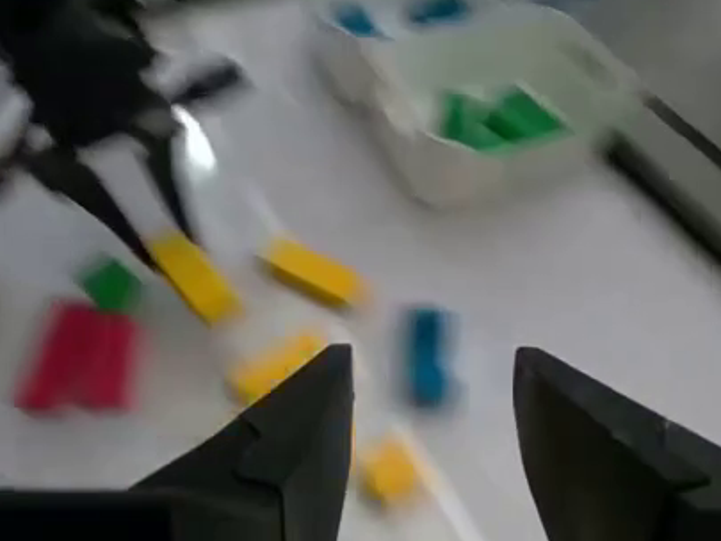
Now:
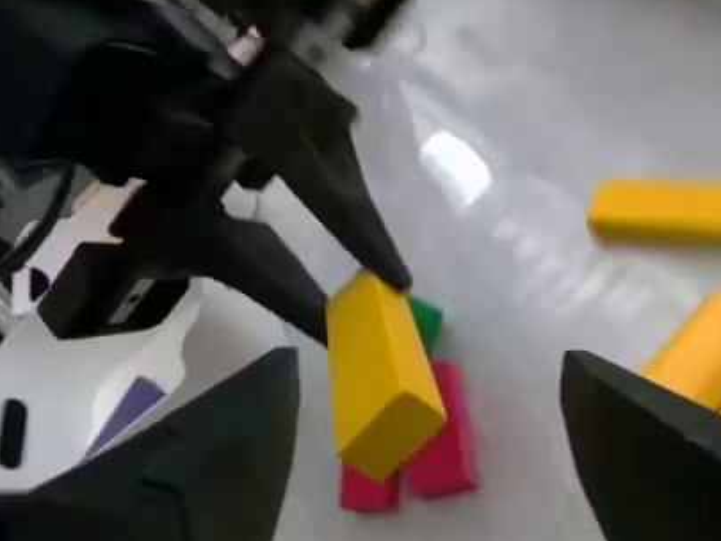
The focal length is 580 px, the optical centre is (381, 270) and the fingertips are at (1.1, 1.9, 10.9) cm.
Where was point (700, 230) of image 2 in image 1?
[317, 287]
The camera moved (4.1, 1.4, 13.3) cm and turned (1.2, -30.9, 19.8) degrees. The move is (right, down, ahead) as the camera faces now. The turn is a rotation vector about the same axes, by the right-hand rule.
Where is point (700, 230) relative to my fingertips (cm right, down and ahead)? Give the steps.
In image 1: (317, 287)
Lens distortion: too large to triangulate
Depth by eye ≈ 24.8 cm
Right of the camera ≈ 13.8 cm
Down from the camera ≈ -1.7 cm
From the fingertips = (right, down, depth) − fingertips = (13.8, -1.7, 24.8) − (1.1, 1.9, 10.9) = (12.7, -3.6, 13.9) cm
If I closed now, would that point be between the fingertips? no
